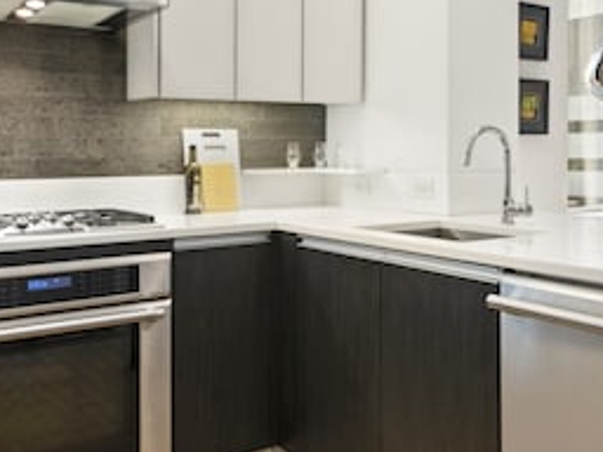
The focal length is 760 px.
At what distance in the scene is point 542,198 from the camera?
139 inches

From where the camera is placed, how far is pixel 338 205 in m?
3.57

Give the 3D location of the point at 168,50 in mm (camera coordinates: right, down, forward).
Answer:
(-518, -690, 2946)

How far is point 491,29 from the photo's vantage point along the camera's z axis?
307cm

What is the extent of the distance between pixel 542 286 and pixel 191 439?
1.45 metres

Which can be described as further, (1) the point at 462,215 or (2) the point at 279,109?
(2) the point at 279,109

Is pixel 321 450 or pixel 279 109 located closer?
pixel 321 450

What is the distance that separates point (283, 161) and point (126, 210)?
0.85 meters

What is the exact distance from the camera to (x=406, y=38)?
315 centimetres

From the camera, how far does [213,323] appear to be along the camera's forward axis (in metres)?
2.72

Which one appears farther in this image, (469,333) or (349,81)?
(349,81)

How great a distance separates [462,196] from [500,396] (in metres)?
1.25

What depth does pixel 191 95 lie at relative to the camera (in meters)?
3.02

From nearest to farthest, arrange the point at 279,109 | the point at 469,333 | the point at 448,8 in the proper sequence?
the point at 469,333
the point at 448,8
the point at 279,109

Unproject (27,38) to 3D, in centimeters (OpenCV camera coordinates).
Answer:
(-107, -74, 297)

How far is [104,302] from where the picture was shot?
2486 mm

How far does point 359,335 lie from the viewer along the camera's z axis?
2449mm

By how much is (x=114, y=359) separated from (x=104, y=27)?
136 cm

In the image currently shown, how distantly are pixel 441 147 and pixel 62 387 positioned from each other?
64.2 inches

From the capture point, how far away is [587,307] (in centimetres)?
166

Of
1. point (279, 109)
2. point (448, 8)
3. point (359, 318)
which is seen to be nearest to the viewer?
point (359, 318)

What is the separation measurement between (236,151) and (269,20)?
1.99 ft

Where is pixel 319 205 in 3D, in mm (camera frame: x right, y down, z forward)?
(87, -102, 3599)
